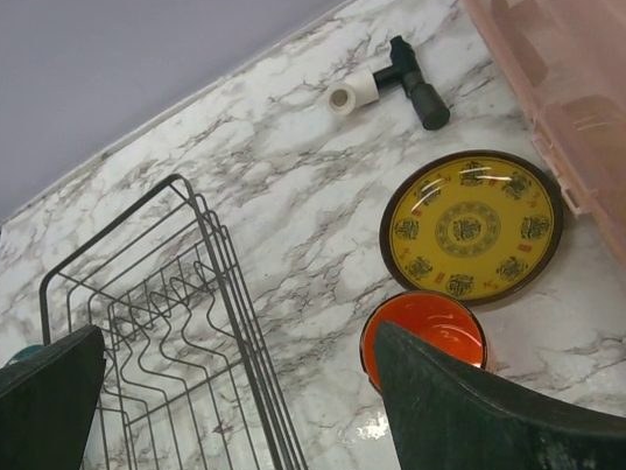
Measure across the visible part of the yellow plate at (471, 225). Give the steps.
Actual size ≈ 14.9 cm
Edges: (388, 204), (557, 246)
Apparent size = √((557 - 388)² + (246 - 204)²) = 174 px
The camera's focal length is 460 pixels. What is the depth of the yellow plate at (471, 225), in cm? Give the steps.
Distance = focal length · actual size / apparent size = 460 · 14.9 / 174 = 39.4 cm
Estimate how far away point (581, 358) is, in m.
0.34
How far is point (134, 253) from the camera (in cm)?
67.6
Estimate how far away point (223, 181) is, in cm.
62.2
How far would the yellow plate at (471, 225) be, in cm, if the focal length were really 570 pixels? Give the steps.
Distance = focal length · actual size / apparent size = 570 · 14.9 / 174 = 48.8 cm
